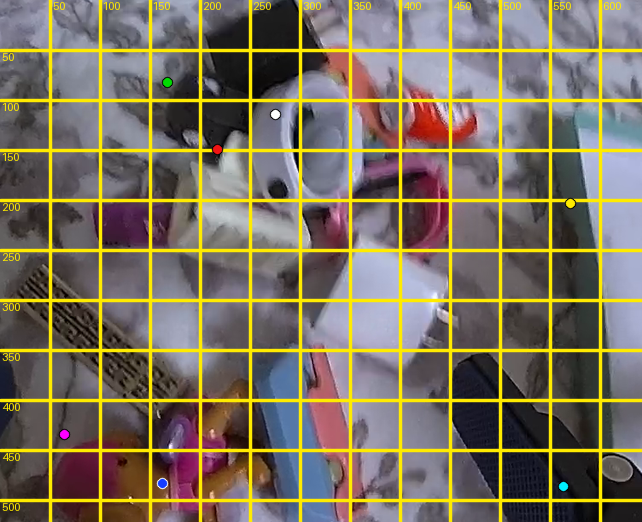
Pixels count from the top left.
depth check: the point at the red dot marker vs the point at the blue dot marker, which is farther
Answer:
the point at the red dot marker
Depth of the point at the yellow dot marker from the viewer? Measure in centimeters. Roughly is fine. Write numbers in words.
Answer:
twenty-six centimetres
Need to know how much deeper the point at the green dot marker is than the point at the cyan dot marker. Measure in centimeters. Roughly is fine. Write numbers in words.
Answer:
eighteen centimetres
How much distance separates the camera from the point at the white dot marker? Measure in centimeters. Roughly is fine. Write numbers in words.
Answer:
twenty centimetres
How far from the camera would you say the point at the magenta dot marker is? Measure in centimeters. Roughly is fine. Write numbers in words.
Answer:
nineteen centimetres
